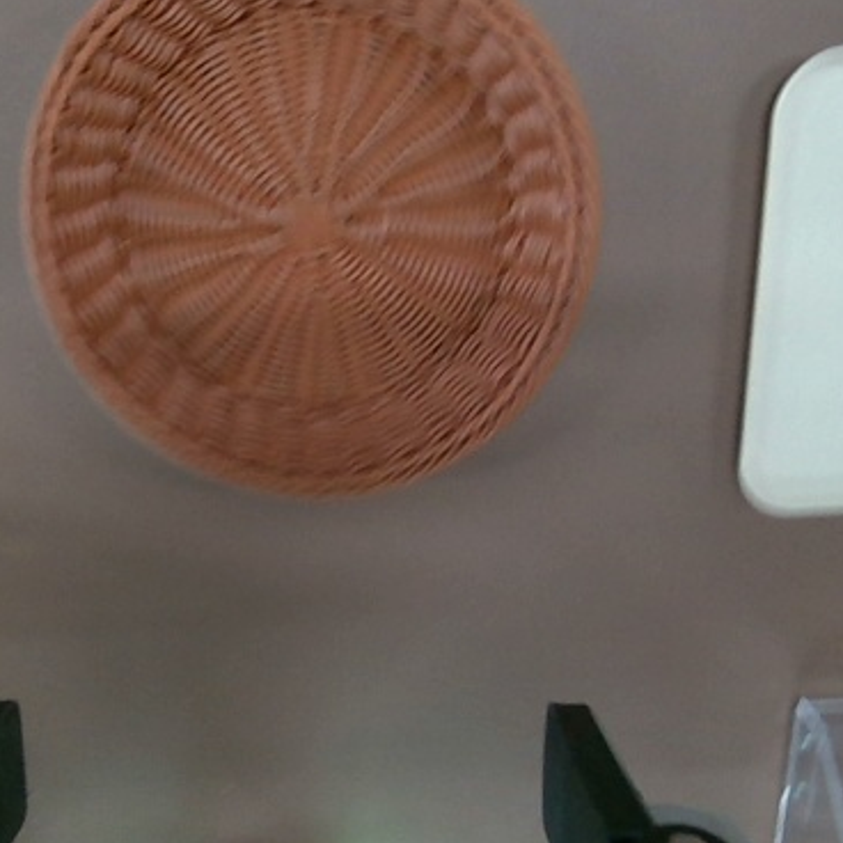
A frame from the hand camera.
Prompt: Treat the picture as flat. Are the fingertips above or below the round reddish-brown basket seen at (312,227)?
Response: below

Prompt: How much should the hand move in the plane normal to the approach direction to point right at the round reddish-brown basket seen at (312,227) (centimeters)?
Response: left 1.0 and up 11.0

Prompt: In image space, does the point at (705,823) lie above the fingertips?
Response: no

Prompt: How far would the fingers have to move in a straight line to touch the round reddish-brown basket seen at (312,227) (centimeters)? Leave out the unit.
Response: 37.0

